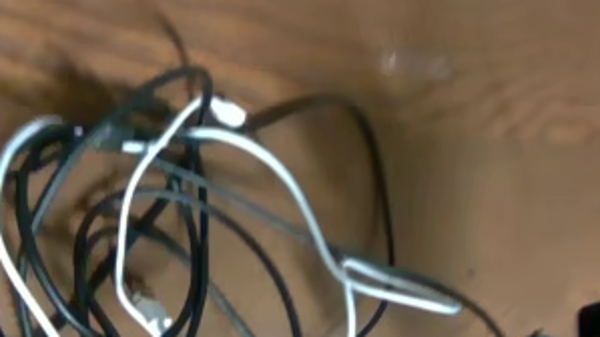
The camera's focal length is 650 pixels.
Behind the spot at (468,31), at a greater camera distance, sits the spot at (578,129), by 187 mm.
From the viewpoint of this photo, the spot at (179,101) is 326 mm away.
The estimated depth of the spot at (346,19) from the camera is 420 mm.
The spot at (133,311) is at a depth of 306 mm.
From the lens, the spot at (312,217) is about 374 mm away.
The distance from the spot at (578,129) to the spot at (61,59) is 590 mm.
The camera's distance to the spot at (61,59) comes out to 275 mm.
